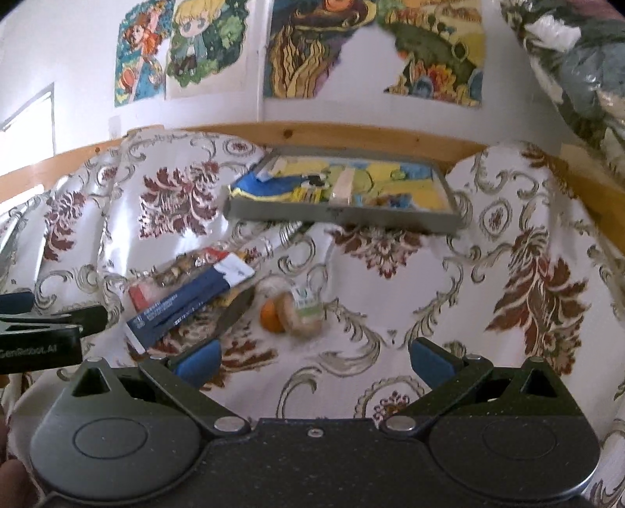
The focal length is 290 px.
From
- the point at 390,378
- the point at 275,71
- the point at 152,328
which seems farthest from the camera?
the point at 275,71

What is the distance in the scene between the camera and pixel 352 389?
0.23 metres

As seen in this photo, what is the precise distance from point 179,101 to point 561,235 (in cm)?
89.5

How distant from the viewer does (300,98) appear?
1.994ft

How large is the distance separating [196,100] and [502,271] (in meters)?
0.79

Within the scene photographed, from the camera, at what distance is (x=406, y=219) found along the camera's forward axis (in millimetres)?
391

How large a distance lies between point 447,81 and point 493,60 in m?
0.14

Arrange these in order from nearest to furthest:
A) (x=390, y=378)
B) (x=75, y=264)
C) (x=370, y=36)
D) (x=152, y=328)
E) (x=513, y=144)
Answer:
(x=390, y=378) → (x=152, y=328) → (x=75, y=264) → (x=513, y=144) → (x=370, y=36)

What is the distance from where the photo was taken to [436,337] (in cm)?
28.1

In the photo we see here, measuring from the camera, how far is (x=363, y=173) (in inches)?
22.23

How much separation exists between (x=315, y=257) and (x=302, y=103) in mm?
449

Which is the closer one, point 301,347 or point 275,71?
point 301,347

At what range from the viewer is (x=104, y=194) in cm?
41.1

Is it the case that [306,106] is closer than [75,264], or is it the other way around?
[75,264]

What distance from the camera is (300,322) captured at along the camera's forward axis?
11.22 inches

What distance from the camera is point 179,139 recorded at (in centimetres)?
49.8

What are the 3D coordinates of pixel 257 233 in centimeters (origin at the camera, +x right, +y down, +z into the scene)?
(-9.0, -5.5, 44.1)

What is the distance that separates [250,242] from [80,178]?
365mm

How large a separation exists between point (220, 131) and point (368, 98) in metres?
0.35

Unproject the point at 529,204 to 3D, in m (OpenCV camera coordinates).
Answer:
(0.282, -0.086, 0.304)

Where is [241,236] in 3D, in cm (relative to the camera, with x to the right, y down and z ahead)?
(-11.6, -5.2, 44.2)

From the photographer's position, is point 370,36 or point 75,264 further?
point 370,36

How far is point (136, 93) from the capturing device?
0.65 meters
